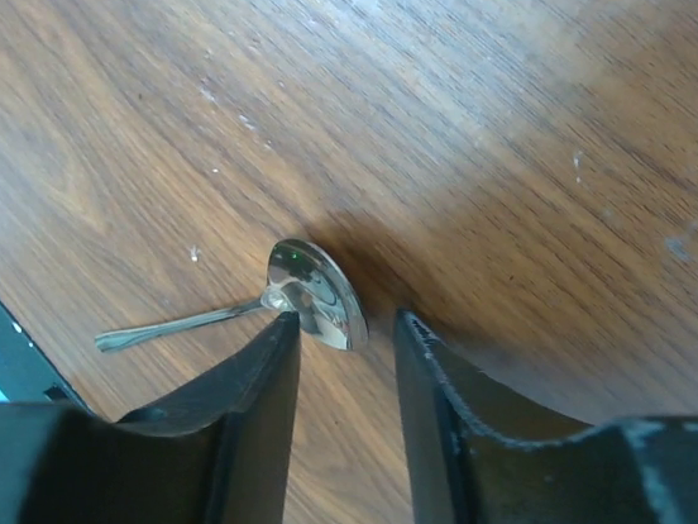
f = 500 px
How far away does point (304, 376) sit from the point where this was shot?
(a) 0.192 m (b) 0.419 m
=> a
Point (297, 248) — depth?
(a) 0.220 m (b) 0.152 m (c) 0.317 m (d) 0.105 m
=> b
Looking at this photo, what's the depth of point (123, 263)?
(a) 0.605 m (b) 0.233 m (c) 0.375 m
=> b
